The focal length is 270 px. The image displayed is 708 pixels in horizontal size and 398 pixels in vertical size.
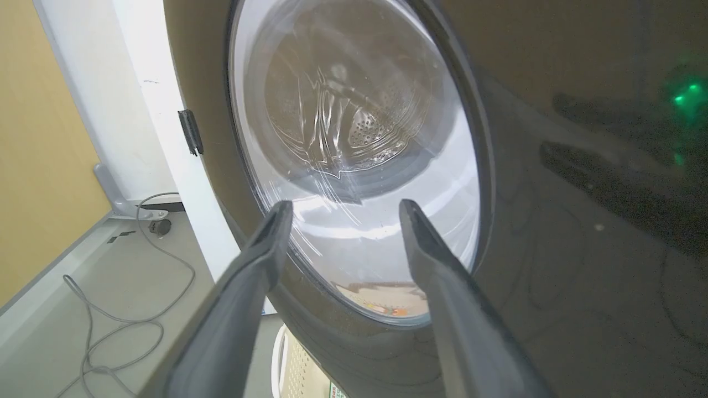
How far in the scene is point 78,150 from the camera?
32.42 inches

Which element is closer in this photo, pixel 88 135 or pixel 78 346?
pixel 78 346

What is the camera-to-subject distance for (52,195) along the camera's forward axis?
2.427ft

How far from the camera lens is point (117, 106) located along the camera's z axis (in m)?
0.847

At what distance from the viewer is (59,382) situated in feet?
1.722

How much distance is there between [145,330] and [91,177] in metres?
0.580

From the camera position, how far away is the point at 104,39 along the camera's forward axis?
74.4cm

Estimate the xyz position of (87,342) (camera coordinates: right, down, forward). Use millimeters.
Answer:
(-626, 363, 606)

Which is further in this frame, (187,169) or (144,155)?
(144,155)

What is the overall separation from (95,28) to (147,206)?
0.602 m

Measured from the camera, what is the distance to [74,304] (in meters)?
0.704

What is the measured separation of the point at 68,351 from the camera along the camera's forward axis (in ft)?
1.925

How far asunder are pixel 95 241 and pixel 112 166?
26.6 cm

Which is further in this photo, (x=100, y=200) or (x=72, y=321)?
(x=100, y=200)

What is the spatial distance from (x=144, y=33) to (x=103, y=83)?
705mm

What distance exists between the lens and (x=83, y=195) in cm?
83.7

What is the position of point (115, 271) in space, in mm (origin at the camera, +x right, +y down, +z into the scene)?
(-728, 249, 811)
